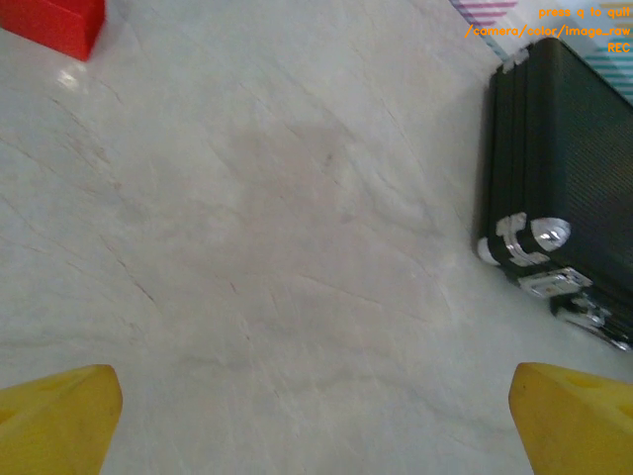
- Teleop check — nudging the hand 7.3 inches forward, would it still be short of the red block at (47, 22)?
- no
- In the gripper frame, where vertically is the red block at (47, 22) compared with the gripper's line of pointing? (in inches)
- 3.3 inches up
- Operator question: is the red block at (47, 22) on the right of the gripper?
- no
